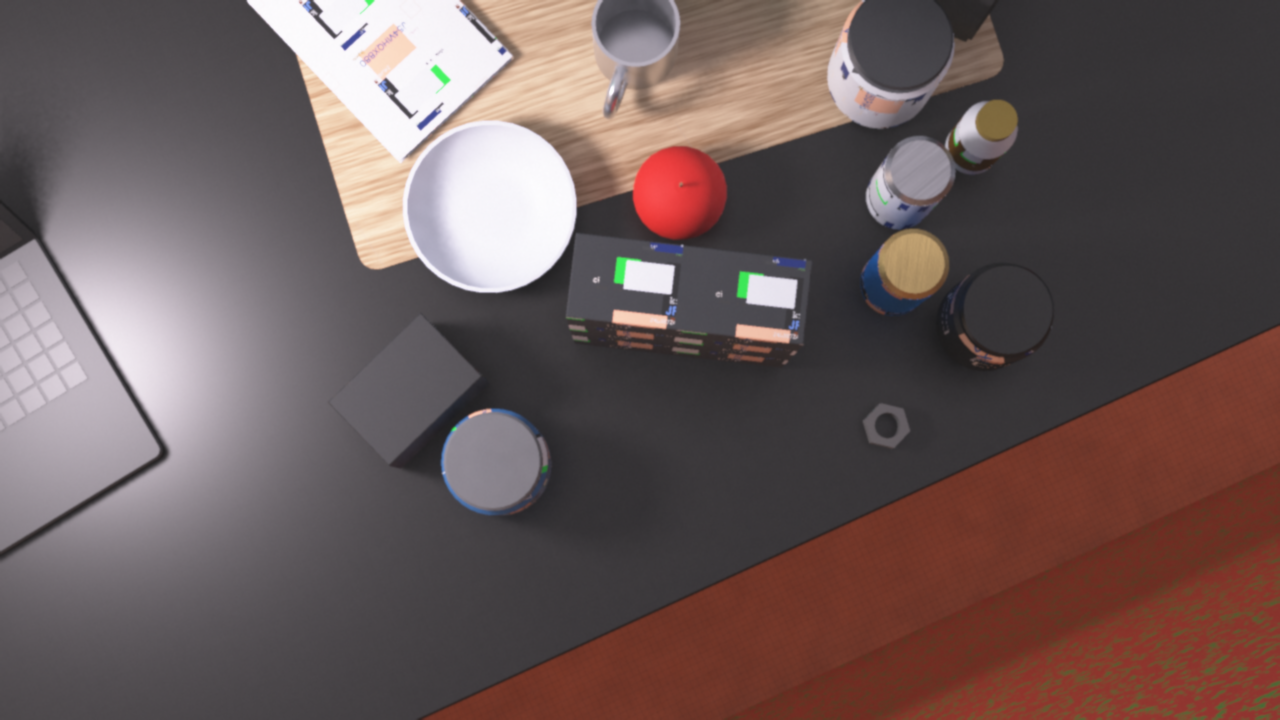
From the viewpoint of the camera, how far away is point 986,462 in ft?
8.374

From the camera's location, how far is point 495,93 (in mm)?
1712

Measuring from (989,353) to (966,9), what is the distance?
0.270m

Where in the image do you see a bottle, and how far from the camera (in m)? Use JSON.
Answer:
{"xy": [982, 136], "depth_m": 1.600}

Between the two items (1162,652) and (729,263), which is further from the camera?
(1162,652)

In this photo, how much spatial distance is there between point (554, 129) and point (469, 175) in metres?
0.079

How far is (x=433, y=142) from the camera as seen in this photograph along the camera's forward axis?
166.9 centimetres

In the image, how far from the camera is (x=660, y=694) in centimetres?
252.9

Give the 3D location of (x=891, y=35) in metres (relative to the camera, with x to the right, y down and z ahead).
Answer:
(0.188, -0.243, 1.573)

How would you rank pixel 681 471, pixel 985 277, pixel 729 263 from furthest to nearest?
pixel 681 471 → pixel 985 277 → pixel 729 263

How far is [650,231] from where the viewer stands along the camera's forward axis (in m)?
1.706

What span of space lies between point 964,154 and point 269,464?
1.987 ft

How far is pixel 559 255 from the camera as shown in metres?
1.662

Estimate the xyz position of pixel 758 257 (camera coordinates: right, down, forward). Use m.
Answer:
(0.083, -0.072, 1.483)

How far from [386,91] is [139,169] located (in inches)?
8.31

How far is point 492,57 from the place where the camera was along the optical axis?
1703 mm

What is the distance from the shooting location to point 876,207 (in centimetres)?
166.8

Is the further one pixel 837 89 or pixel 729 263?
pixel 837 89

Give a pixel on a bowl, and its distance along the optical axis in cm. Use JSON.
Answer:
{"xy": [489, 206], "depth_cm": 170.1}
